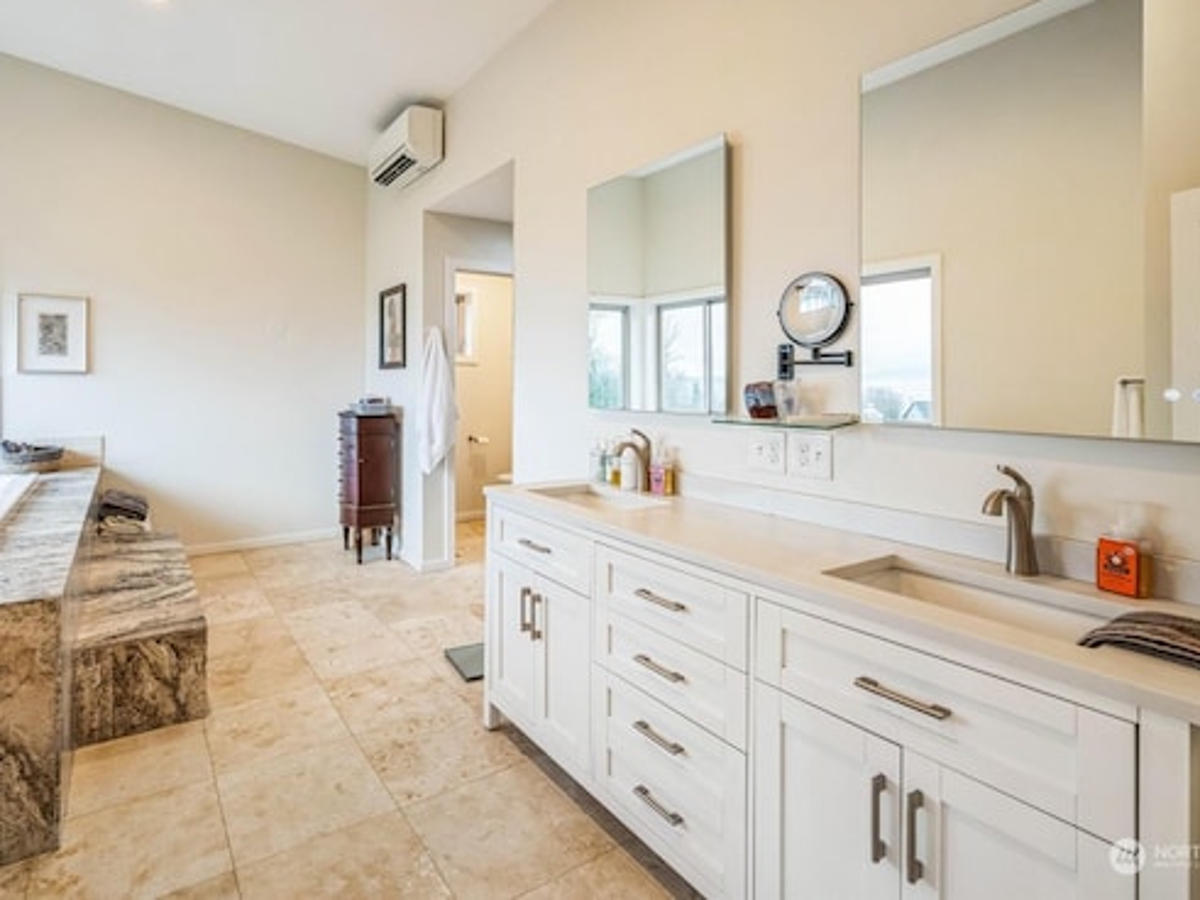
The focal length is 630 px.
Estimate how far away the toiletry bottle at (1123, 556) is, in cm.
112.7
